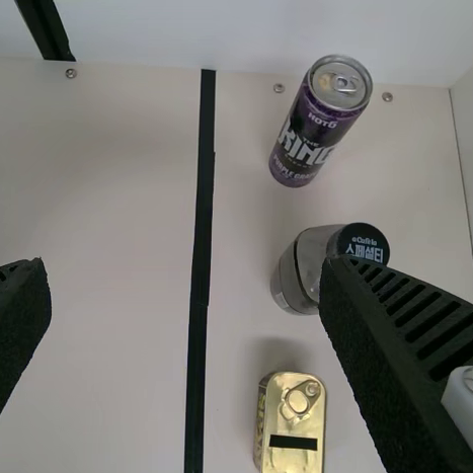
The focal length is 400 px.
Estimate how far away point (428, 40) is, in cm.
44.0
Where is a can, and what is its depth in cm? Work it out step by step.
Location: (335, 90)
Edge pixels: (293, 103), (341, 138)
Apparent span = sqrt((341 - 293)**2 + (138 - 103)**2) = 59 px
Actual span ~ 5.2 cm
Distance = focal length * actual span / apparent span = 400 * 5.2 / 59 = 35.3 cm
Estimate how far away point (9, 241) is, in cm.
42.2
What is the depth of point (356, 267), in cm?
10.6
